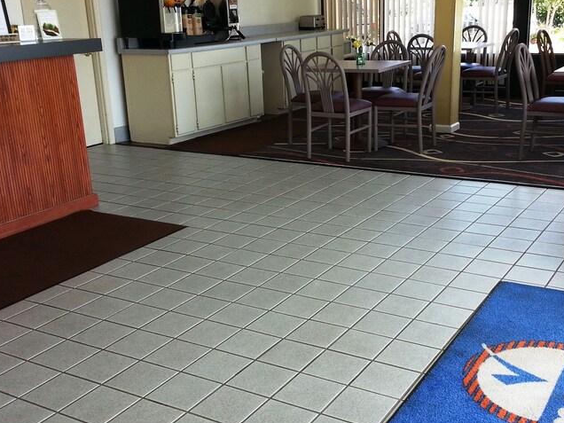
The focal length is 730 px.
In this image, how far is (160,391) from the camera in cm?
272

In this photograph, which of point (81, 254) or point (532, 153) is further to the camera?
point (532, 153)

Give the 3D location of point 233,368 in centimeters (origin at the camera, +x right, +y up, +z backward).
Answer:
(-19, -62, -286)

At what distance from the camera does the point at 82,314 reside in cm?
346

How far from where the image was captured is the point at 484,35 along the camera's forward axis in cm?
906

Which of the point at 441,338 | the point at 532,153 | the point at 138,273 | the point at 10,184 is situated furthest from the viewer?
the point at 532,153

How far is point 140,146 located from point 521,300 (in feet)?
16.2

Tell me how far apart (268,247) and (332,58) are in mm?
2357

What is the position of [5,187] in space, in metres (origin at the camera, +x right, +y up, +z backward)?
(-1.75, 0.15, -4.66)

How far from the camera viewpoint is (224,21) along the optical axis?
8.10 meters

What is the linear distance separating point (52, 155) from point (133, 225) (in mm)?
760

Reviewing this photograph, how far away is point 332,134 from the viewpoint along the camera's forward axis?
727 centimetres

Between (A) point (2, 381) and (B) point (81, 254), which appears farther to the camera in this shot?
(B) point (81, 254)

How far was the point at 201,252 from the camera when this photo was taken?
4.23 metres

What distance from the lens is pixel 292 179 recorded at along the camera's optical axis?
580 cm

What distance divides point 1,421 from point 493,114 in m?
6.84

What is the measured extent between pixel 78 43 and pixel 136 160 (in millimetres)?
2058

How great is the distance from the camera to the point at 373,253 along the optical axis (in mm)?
4087

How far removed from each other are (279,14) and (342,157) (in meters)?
3.77

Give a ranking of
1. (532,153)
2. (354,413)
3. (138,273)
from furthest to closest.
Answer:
(532,153) > (138,273) > (354,413)

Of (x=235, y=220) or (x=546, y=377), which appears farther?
(x=235, y=220)

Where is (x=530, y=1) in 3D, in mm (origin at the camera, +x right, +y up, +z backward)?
(3110, 2625, -9040)

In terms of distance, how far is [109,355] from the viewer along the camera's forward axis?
303 cm
